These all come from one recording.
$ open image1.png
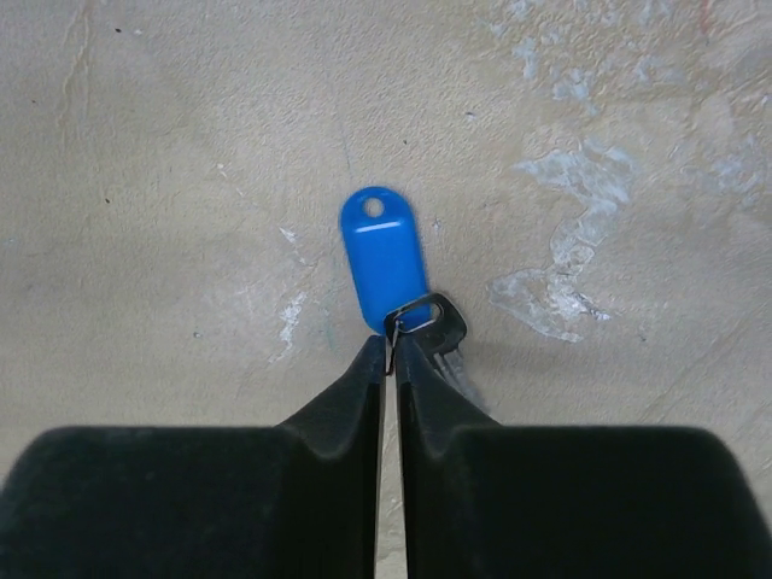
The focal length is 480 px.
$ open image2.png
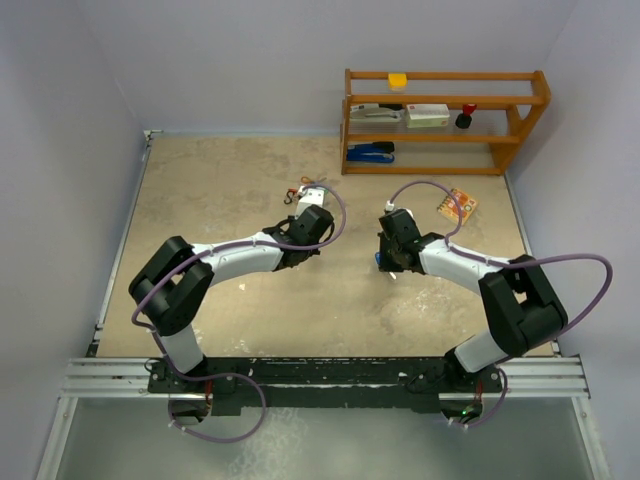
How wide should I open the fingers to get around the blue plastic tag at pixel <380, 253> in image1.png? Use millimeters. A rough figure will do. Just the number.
22
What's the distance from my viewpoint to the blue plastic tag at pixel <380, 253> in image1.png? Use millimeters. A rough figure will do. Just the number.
141
